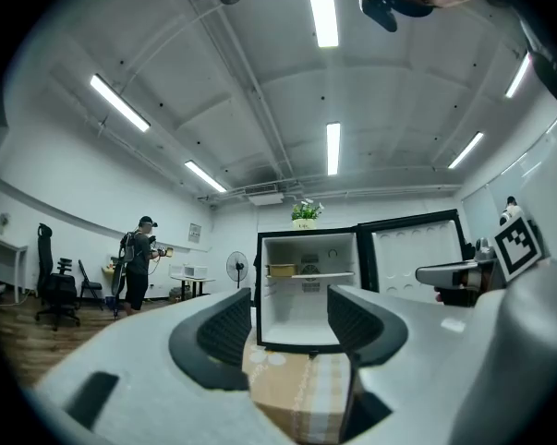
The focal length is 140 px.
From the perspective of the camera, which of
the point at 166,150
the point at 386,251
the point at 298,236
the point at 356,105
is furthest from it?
the point at 166,150

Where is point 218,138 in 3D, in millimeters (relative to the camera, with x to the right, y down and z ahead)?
(-1286, -1769, 2584)

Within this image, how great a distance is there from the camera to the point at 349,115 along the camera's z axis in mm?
2089

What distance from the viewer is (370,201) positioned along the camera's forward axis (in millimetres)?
3384

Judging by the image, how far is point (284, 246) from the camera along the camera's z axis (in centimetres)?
74.1

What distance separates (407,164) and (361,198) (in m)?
1.912

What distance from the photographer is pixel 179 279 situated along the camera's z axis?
87.47 inches

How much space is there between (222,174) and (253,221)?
1667mm

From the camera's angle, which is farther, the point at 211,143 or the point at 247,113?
the point at 211,143

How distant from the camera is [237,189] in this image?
375.1 cm

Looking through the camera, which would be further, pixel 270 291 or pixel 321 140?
pixel 321 140

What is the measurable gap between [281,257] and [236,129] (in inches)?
108.43

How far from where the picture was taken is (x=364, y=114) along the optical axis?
2.008 meters

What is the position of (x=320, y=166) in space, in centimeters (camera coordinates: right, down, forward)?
(113.8, -151.7, 350.8)

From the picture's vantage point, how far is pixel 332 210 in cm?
363.8

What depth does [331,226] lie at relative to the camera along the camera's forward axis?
3.545 meters

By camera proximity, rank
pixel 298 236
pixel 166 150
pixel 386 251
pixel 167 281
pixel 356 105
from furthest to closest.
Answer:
pixel 167 281
pixel 166 150
pixel 356 105
pixel 298 236
pixel 386 251

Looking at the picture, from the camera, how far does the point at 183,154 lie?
2.576 metres

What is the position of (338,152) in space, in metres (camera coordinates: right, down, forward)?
(0.990, -1.167, 2.056)

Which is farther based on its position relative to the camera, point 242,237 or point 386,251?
point 242,237

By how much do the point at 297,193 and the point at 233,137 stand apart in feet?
6.636

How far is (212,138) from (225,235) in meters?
2.932

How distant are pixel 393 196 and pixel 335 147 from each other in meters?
2.723
